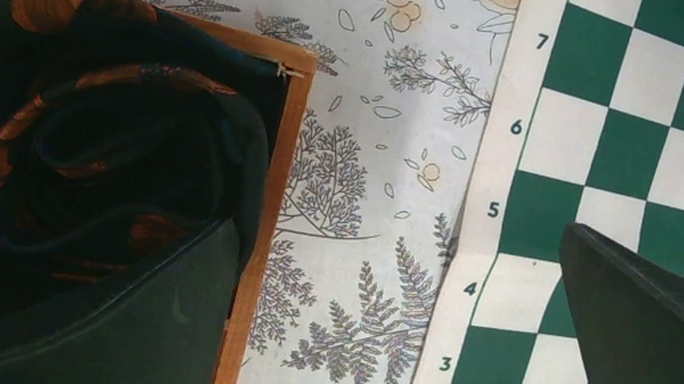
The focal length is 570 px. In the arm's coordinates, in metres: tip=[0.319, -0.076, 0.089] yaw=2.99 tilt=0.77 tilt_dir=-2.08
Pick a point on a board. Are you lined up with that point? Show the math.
Board: at (623, 152)
Going straight down, the gripper lands at: (337, 176)
Error right in the picture ≈ 0.133 m
Error up in the picture ≈ 0.005 m
Picture right, in the arm's axes = (cos(yaw), sin(yaw)) = (cos(2.99), sin(2.99)) = (-0.989, 0.151)
Picture up, in the arm's axes = (-sin(yaw), cos(yaw)) = (-0.151, -0.989)
Move = error right * picture right + error up * picture up = 0.133 * (-0.989, 0.151) + 0.005 * (-0.151, -0.989) = (-0.132, 0.015) m
Goal = tip + move = (0.319, -0.076) + (-0.132, 0.015) = (0.187, -0.061) m
Length of the move = sqrt((-0.132)^2 + 0.015^2) = 0.133 m
Lined up (within 0.02 m)? 0.133 >= 0.02, so no
